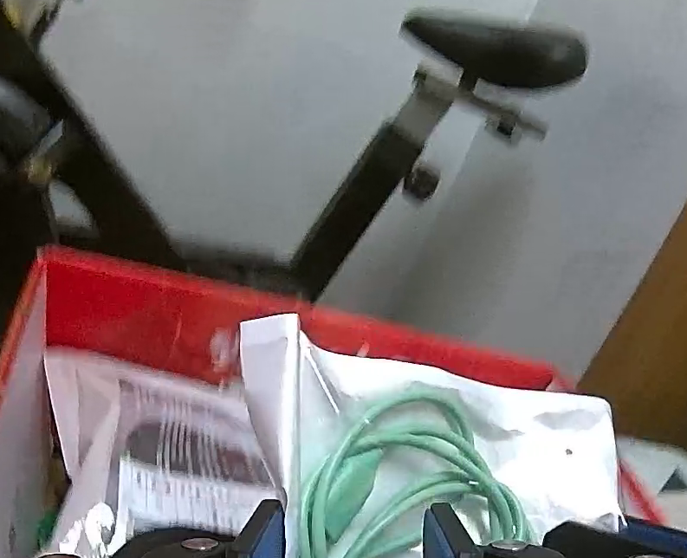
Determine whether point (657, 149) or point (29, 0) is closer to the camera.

Point (657, 149).

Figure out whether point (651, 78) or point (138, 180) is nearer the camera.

Point (651, 78).

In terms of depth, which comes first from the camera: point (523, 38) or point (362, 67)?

Point (523, 38).

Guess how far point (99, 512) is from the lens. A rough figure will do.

21 centimeters.

